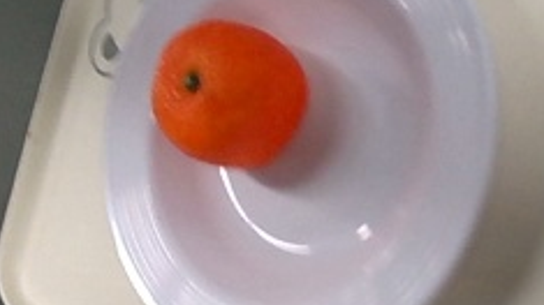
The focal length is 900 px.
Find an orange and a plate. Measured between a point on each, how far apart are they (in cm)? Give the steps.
Orange: pixel (228, 86), depth: about 39.4 cm
Plate: pixel (288, 266), depth: about 44.2 cm
Difference across the image: about 8.6 cm
Depth difference = 44.2 - 39.4 = 4.8 cm
Total distance = sqrt(difference across the image^2 + depth difference^2) = sqrt(8.6^2 + 4.8^2) = 9.8 cm
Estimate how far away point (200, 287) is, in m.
0.446
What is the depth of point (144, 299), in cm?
45.4
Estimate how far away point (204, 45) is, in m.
0.401
